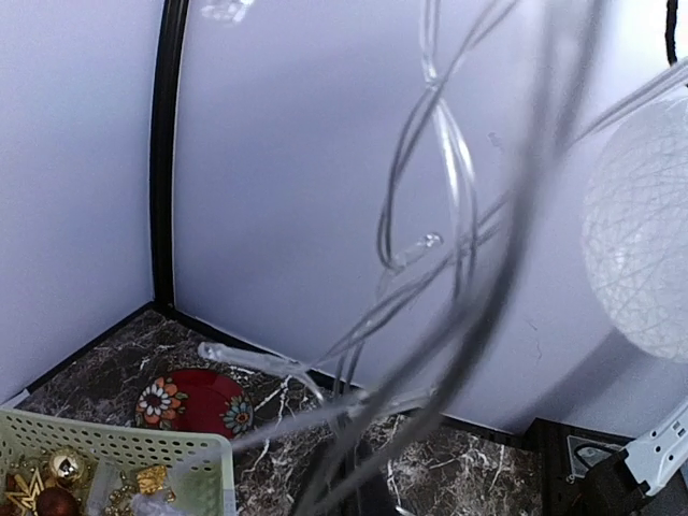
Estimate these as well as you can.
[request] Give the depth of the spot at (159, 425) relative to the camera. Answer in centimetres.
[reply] 40.1 centimeters.
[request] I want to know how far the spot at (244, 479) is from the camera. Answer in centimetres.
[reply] 36.9 centimeters.
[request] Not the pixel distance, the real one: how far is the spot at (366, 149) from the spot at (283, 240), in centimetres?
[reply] 18.8 centimeters.
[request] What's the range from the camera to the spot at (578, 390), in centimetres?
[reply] 47.4 centimeters.
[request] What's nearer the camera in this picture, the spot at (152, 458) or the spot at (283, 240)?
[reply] The spot at (152, 458).
